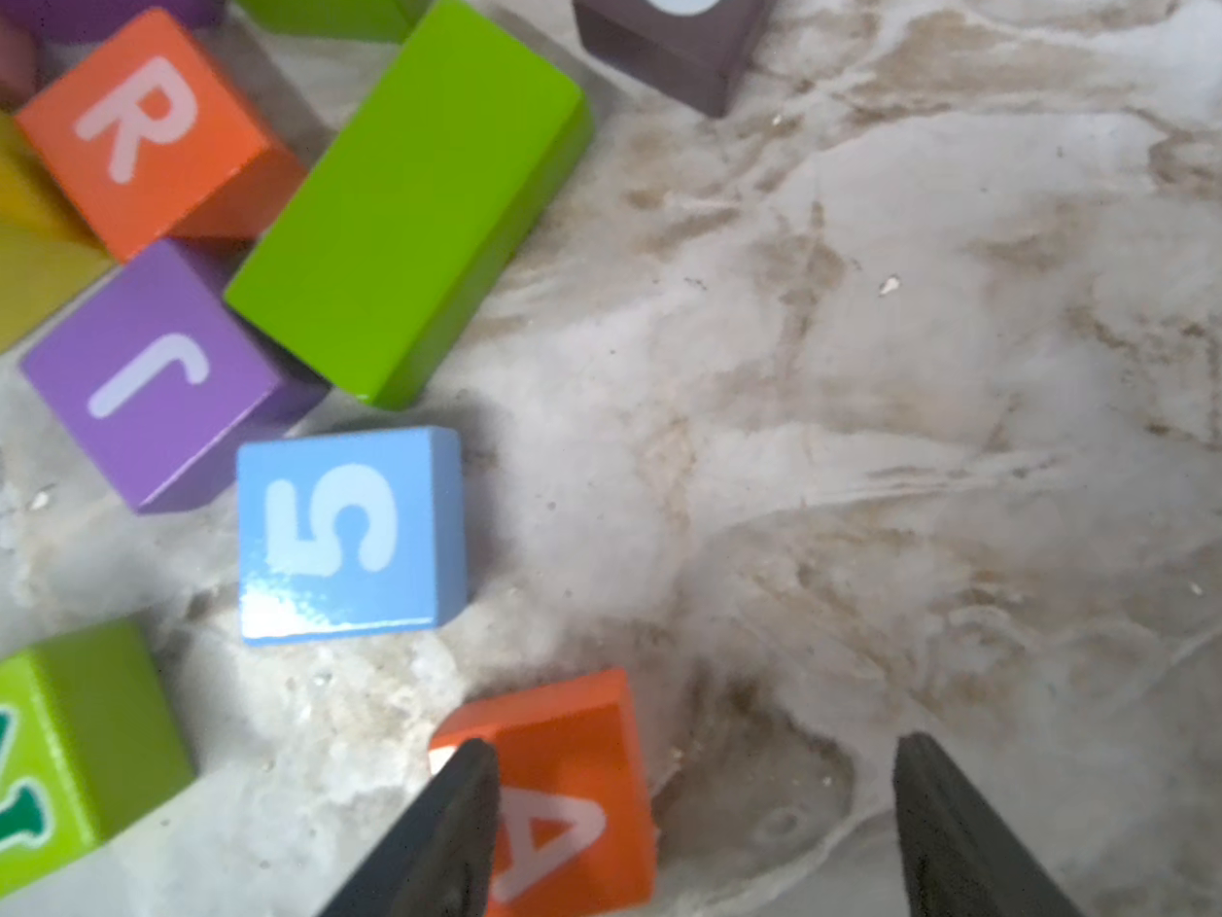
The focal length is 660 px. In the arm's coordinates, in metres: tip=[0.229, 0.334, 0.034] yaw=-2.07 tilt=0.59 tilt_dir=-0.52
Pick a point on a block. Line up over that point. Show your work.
Block: at (579, 790)
Where the gripper would land: (701, 728)
Error right in the image ≈ -0.019 m
Error up in the image ≈ -0.003 m
Image right, in the arm's axes = (cos(yaw), sin(yaw)) = (cos(-2.07), sin(-2.07)) = (-0.479, -0.878)
Image up, in the arm's axes = (-sin(yaw), cos(yaw)) = (0.878, -0.479)
Move = error right × image right + error up × image up = -0.019 × (-0.479, -0.878) + (-0.003) × (0.878, -0.479) = (0.006, 0.018) m
Target = tip + move = (0.229, 0.334) + (0.006, 0.018) = (0.235, 0.352) m
Length of the move = √(0.006² + 0.018²) = 0.019 m
Lined up already (within 0.02 m)? 0.019 < 0.02, so yes
